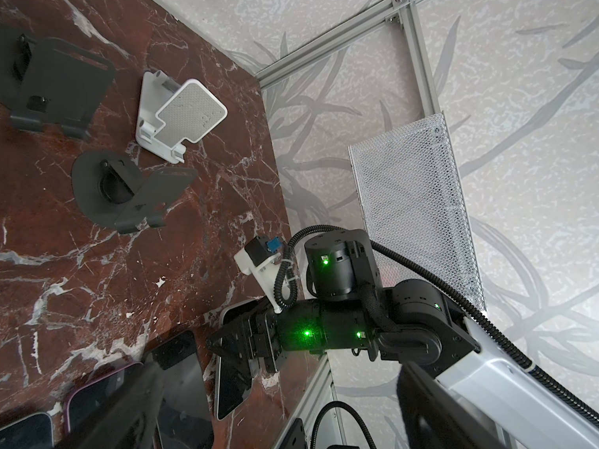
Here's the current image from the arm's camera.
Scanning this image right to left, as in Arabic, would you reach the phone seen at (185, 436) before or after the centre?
After

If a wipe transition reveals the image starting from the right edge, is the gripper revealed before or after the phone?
Before

